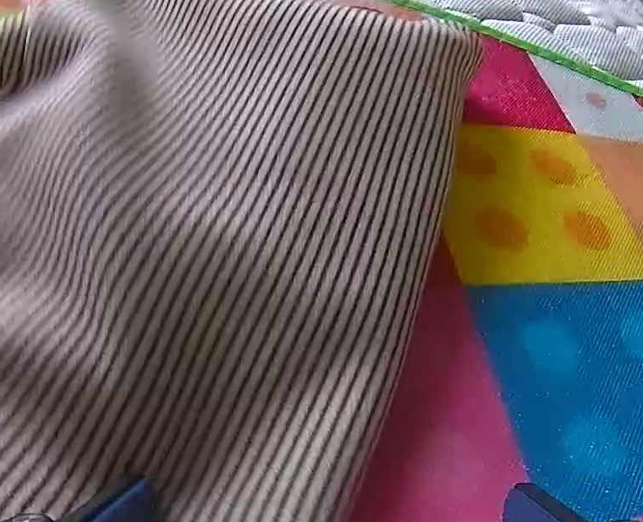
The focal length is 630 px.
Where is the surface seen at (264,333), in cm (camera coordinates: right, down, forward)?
(-1.5, 1.9, 16.4)

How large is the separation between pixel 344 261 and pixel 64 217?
0.081m

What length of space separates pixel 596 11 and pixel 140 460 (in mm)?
492

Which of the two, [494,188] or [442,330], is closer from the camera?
[442,330]

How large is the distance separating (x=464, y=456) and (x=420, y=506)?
0.022 m

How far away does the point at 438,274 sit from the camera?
0.731ft

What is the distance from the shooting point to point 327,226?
19.0cm

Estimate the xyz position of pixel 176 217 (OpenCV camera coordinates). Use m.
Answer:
(-0.040, -0.013, 0.174)

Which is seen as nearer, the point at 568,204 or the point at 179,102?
the point at 179,102

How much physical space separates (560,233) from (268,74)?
0.434 ft

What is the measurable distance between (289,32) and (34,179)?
0.115m

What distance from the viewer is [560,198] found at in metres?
0.266

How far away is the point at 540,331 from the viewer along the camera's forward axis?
0.693ft

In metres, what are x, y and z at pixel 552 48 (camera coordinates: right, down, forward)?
(0.153, -0.147, 0.391)

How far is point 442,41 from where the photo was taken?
257mm

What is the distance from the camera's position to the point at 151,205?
174mm

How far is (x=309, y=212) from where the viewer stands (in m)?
0.191

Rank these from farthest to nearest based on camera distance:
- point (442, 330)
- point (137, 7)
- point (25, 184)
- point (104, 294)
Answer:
point (137, 7), point (442, 330), point (25, 184), point (104, 294)

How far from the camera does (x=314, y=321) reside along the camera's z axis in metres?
0.170

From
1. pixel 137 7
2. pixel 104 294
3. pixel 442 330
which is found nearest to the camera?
pixel 104 294

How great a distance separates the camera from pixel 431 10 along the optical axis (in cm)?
36.6

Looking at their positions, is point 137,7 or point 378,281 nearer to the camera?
point 378,281

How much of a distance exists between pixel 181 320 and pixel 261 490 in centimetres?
4.7
